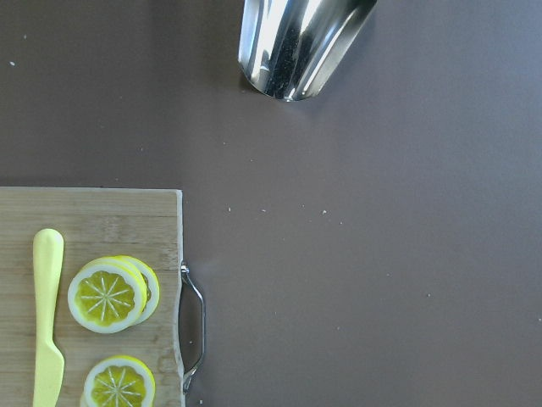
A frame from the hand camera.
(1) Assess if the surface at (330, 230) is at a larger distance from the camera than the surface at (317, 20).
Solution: Yes.
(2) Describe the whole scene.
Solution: A wooden board with a metal handle lies at the lower left of a dark brownish-grey surface, with lemon slices and a pale yellow knife-like utensil on it. A shiny, curved metal scoop-like object comes in from the top edge. The rest of the surface is mostly bare, apart from a few small specks.
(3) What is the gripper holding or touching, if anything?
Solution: Can't tell; no gripper fingers are clearly visible.
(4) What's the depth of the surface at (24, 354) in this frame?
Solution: About 0.323 m.
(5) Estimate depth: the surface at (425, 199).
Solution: About 0.340 m.
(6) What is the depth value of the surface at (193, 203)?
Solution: About 0.330 m.
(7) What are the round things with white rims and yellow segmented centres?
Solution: They are lemon slices, or pieces made to look like them.
